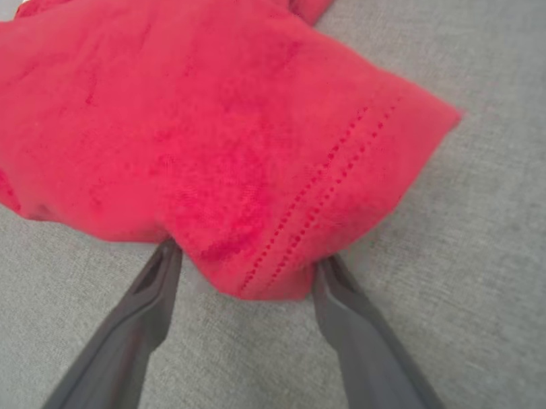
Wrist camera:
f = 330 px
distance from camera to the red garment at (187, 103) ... 10.1 centimetres
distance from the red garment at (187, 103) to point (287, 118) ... 3.2 centimetres
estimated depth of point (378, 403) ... 6.2 centimetres
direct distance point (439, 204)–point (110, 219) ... 10.2 centimetres
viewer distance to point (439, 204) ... 10.2 centimetres
